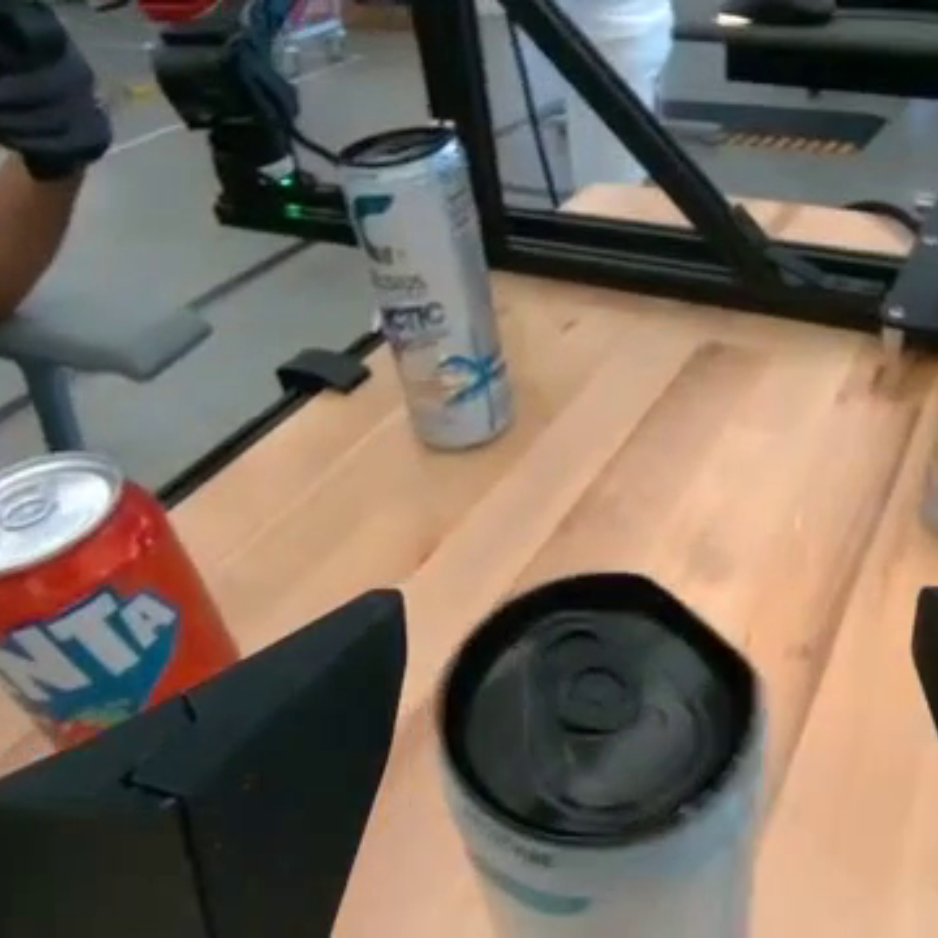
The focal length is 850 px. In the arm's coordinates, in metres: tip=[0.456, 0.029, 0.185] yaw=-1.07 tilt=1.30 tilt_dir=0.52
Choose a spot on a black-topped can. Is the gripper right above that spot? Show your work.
Black-topped can: at (600, 691)
Going straight down, the gripper lands at: (671, 780)
Offset right in the image ≈ -0.011 m
Offset up in the image ≈ 0.016 m
Image right, in the arm's axes = (cos(yaw), sin(yaw)) = (cos(-1.07), sin(-1.07)) = (0.480, -0.877)
Image up, in the arm's axes = (-sin(yaw), cos(yaw)) = (0.877, 0.480)
Move = offset right * image right + offset up * image up = -0.011 * (0.480, -0.877) + 0.016 * (0.877, 0.480) = (0.009, 0.017) m
Target = tip + move = (0.456, 0.029) + (0.009, 0.017) = (0.465, 0.046) m
Length of the move = sqrt(0.009^2 + 0.017^2) = 0.019 m
Lined up (within 0.02 m)? 0.019 < 0.02, so yes
